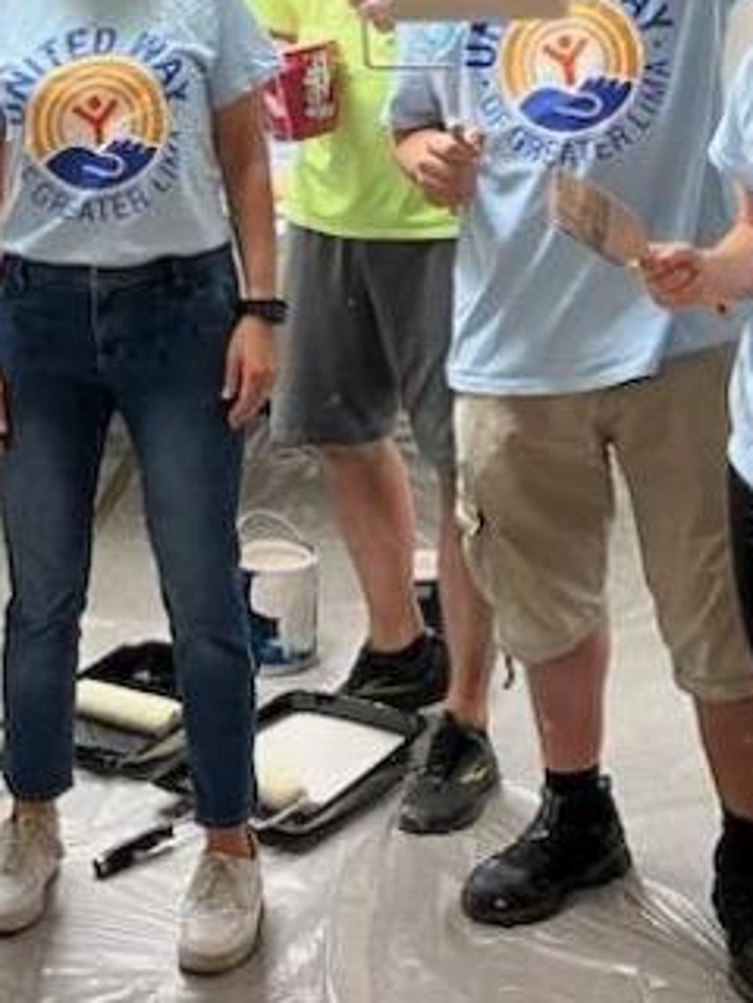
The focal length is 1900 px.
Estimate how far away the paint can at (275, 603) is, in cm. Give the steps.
Edges: (276, 511), (283, 677)
Physical span: about 26.3 cm
Span in pixels = sqrt((283 - 276)^2 + (677 - 511)^2) = 166 px
Depth = focal length * physical span / span in pixels = 1900 * 26.3 / 166 = 301.0 cm
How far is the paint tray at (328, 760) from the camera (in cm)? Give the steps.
Edges: (254, 736), (421, 736)
Physical span: about 22.5 cm
Span in pixels = 421 - 254 = 167 px
Depth = focal length * physical span / span in pixels = 1900 * 22.5 / 167 = 256.0 cm
